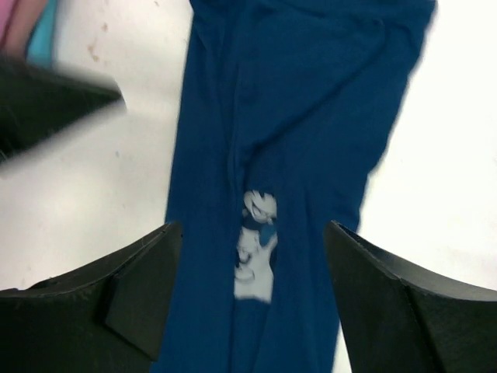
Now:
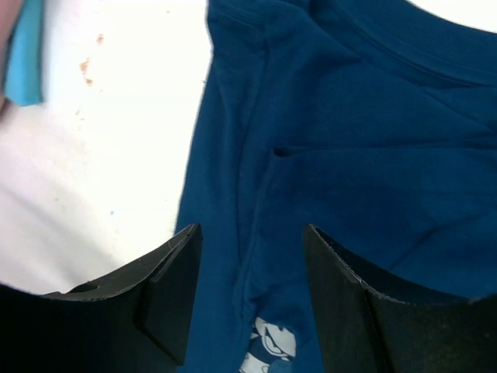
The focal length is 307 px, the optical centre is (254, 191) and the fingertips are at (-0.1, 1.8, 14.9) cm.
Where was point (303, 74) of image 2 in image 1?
[249, 20]
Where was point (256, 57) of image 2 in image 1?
[220, 16]
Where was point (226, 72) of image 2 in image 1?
[203, 28]
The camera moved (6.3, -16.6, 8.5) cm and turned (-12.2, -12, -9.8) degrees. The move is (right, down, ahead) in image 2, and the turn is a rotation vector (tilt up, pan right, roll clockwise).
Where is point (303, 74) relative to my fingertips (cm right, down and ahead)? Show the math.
In image 1: (249, 20)
Lens distortion: small
Corrected for the turn = (249, 20) rotated by (12.2, 12, 9.8) degrees = (360, -78)
Disparity in y = -78 - 74 = -152 px
Pixels from centre = -78 - 191 = -269 px
Depth = (focal length × move down - pixels from centre × move ahead) / disparity = (307 × (-16.6) - (-269) × 8.5) / (-152) = (-5096.2 - (-2286.5)) / (-152) = -2809.7 / (-152) = 18.5 cm
Right of the camera = (x - centre x) × depth / focal length = (303 - 254) × 18.5 / 307 = 3.0 cm
Down from the camera = (y - centre y) × depth / focal length = (74 - 191) × 18.5 / 307 = -7.1 cm
Offset = (right, down, depth) - fingertips = (3.0, -7.1, 18.5) - (-0.1, 1.8, 14.9) = (3.1, -8.9, 3.6) cm
Between the fingers? no
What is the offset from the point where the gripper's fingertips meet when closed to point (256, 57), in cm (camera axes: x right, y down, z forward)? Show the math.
In image 1: (220, 16)
Lens distortion: small
Corrected for the turn = (220, 16) rotated by (12.2, 12, 9.8) degrees = (326, -85)
Disparity in y = -85 - 57 = -142 px
Pixels from centre = -85 - 191 = -276 px
Depth = (focal length × move down - pixels from centre × move ahead) / disparity = (307 × (-16.6) - (-276) × 8.5) / (-142) = (-5096.2 - (-2346)) / (-142) = -2750.2 / (-142) = 19.4 cm
Right of the camera = (x - centre x) × depth / focal length = (256 - 254) × 19.4 / 307 = 0.1 cm
Down from the camera = (y - centre y) × depth / focal length = (57 - 191) × 19.4 / 307 = -8.5 cm
Offset = (right, down, depth) - fingertips = (0.1, -8.5, 19.4) - (-0.1, 1.8, 14.9) = (0.2, -10.3, 4.5) cm
Between the fingers? no
